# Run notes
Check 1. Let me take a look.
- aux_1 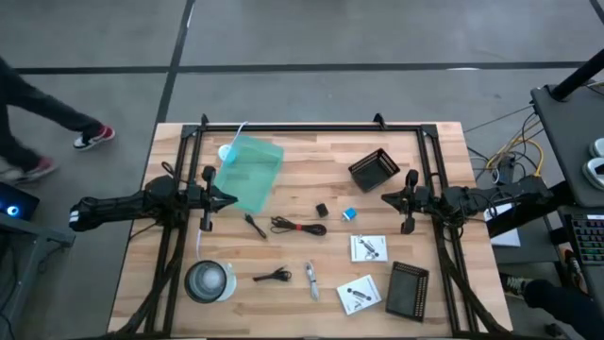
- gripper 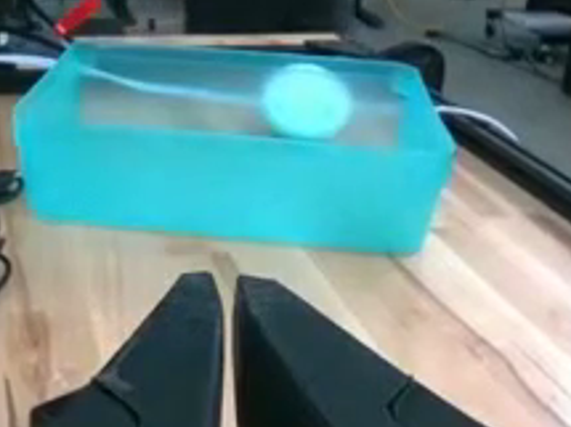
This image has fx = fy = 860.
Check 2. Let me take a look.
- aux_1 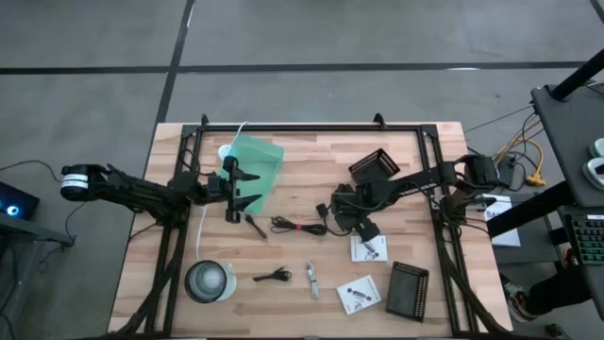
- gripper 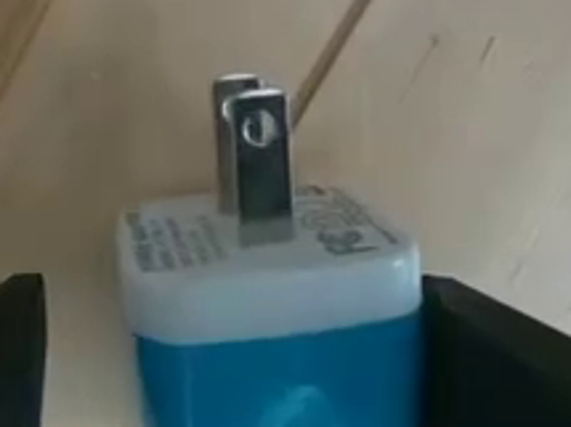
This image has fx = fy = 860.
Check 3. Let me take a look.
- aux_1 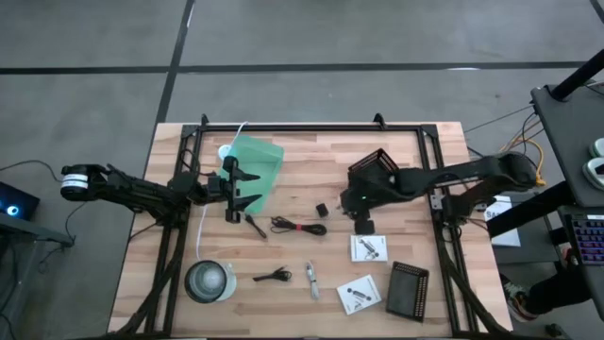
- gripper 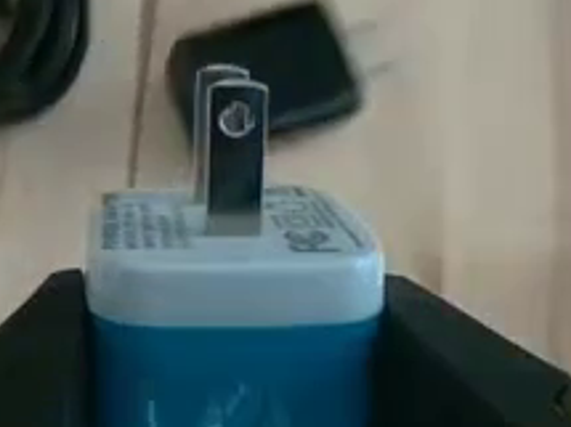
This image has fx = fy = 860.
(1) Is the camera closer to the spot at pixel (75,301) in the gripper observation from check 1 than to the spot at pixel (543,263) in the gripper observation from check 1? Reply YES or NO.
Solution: YES.
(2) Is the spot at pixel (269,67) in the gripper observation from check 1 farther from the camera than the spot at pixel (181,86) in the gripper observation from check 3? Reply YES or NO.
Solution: YES.
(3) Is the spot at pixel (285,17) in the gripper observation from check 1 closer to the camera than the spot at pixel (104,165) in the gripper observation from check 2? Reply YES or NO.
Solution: NO.
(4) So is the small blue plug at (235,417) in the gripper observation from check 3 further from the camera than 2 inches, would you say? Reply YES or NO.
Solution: YES.
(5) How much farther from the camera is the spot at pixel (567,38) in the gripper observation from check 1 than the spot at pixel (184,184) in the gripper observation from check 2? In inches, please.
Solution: 149.5 inches.
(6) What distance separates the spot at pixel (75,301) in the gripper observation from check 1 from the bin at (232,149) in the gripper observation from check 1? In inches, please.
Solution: About 4.6 inches.
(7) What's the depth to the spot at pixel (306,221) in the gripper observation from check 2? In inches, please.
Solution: About 4.0 inches.
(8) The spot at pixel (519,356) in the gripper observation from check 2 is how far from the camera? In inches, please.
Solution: About 3.4 inches.
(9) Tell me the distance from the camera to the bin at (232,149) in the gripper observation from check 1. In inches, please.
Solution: About 18.5 inches.
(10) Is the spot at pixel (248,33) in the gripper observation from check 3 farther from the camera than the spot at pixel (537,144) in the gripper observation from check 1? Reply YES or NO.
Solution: NO.
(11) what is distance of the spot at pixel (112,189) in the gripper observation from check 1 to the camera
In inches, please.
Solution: About 19.0 inches.
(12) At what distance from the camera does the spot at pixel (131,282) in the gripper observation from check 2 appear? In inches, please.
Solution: About 3.6 inches.
